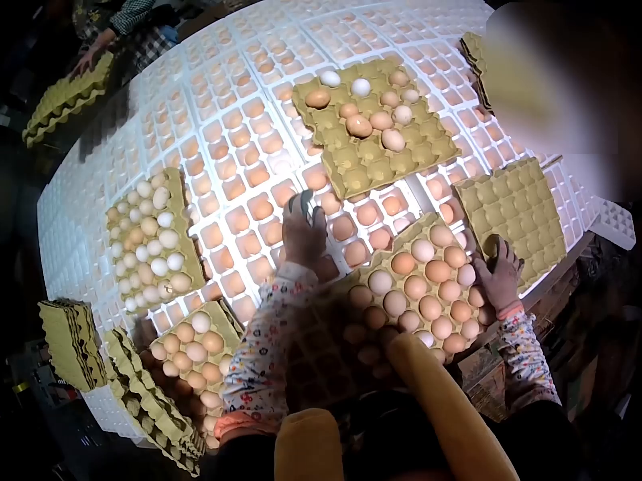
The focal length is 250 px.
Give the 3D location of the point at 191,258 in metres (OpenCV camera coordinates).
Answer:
(-0.274, 0.037, 0.470)

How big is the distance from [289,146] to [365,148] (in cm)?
15.8

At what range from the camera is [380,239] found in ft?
1.630

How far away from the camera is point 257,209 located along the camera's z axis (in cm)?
50.6

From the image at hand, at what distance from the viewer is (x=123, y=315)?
1.629ft

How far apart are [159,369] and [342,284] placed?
0.441m

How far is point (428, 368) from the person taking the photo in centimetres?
23.8

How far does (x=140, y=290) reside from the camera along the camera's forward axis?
45.7 cm

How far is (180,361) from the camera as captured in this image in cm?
39.2

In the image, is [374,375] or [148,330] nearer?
[374,375]

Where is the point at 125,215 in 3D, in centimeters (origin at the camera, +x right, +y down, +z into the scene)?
(-49.7, -6.6, 47.8)

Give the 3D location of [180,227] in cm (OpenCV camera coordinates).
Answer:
(-30.8, -3.1, 47.8)

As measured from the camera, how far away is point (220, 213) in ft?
1.621

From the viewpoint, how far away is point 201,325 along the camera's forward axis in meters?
0.400

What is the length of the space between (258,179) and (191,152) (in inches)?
8.51

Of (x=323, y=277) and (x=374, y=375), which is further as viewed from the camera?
(x=323, y=277)

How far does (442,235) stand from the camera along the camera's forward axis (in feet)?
1.395

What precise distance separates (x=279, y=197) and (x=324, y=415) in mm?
415

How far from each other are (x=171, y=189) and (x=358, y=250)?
43.7cm

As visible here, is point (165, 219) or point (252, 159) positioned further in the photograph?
point (252, 159)

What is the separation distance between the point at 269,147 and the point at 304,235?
261 mm
